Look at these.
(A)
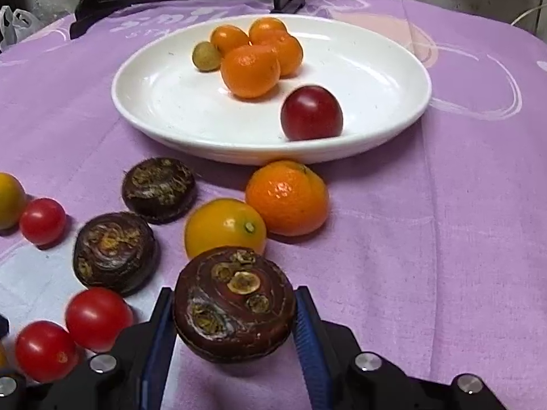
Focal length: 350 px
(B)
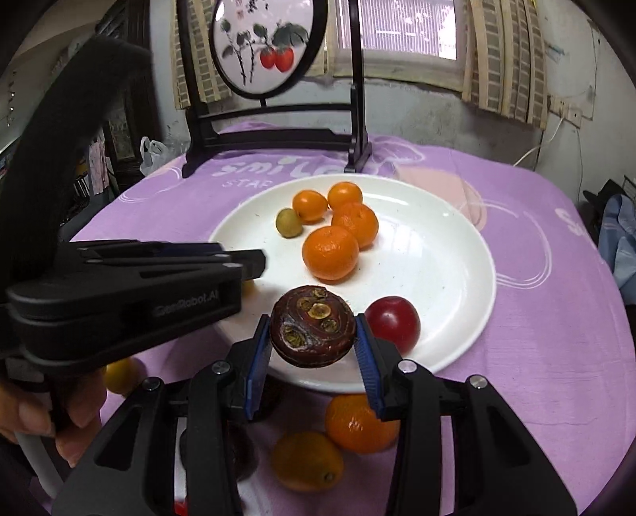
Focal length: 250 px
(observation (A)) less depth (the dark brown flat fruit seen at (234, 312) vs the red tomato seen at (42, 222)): dark brown flat fruit
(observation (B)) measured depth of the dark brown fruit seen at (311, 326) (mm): 106
